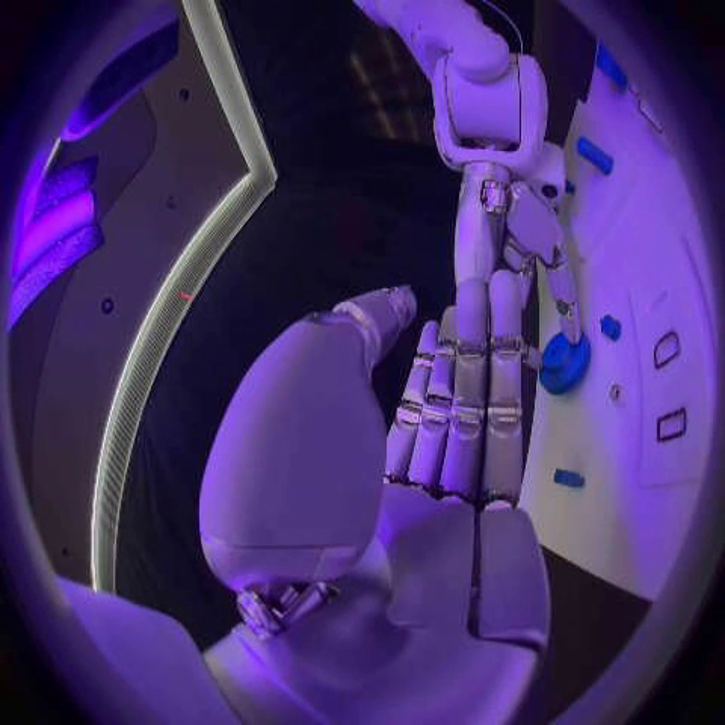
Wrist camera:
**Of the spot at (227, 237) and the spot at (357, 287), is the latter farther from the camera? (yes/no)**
No

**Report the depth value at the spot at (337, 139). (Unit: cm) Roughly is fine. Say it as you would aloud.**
One hundred centimetres

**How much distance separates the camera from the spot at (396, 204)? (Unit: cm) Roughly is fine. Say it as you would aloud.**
Ninety-two centimetres

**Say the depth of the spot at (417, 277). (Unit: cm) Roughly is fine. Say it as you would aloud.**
Seventy-seven centimetres

